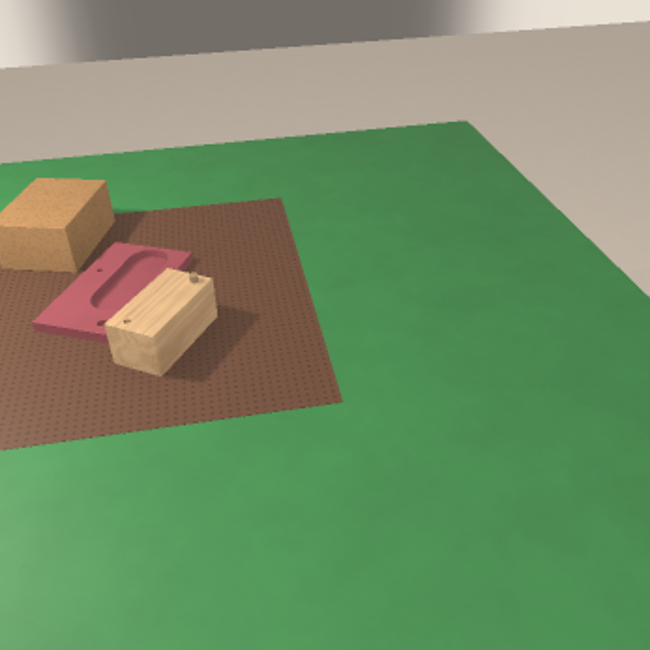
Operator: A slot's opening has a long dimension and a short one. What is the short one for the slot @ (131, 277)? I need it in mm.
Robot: 50 millimeters
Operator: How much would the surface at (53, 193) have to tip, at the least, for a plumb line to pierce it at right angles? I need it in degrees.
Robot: 0 degrees
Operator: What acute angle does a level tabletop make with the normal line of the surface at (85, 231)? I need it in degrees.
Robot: 0 degrees
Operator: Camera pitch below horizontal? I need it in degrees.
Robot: 37 degrees
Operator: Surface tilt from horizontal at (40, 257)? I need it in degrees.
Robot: 90 degrees
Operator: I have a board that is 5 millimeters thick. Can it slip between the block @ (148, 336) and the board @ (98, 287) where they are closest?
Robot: Yes
